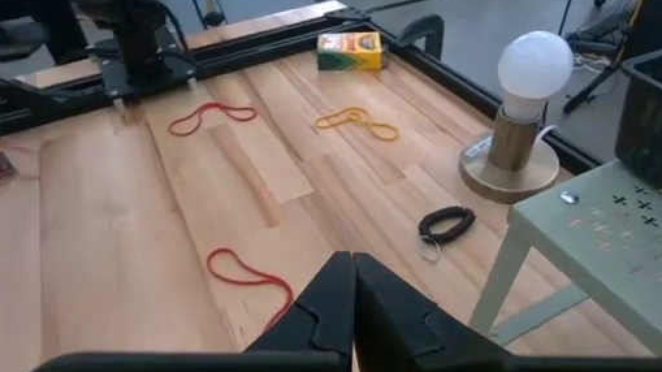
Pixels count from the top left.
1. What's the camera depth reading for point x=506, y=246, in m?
0.231 meters
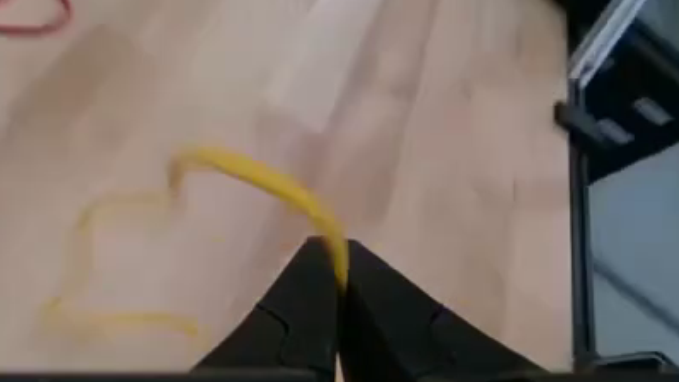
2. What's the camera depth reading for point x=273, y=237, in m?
0.268 meters
